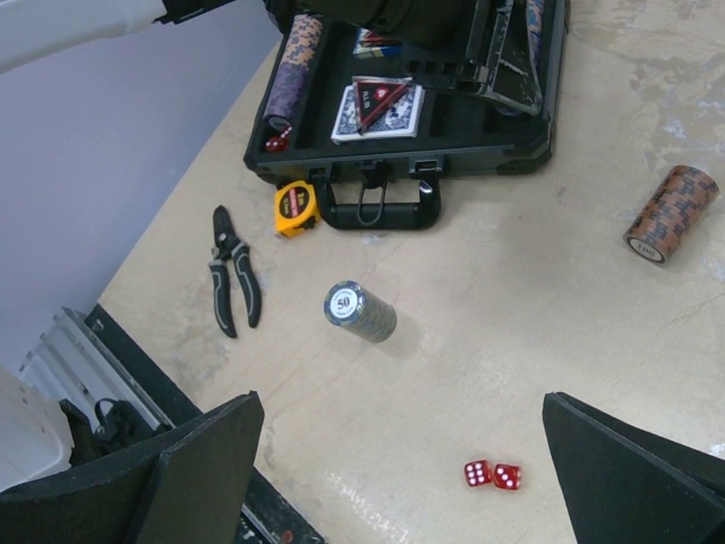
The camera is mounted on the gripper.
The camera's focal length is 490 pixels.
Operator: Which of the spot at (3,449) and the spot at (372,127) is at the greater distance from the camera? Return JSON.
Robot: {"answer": "spot at (372,127)"}
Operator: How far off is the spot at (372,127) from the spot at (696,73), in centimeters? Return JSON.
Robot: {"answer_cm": 29.7}
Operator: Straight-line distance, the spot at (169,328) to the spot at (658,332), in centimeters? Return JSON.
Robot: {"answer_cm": 51.9}
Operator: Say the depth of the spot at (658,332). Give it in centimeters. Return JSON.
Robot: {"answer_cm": 35.4}
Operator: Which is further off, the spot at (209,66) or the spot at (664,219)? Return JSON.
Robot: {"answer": "spot at (209,66)"}
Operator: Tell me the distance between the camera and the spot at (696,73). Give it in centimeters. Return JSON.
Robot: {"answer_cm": 40.8}
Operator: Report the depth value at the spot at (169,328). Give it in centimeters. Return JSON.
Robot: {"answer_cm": 60.5}
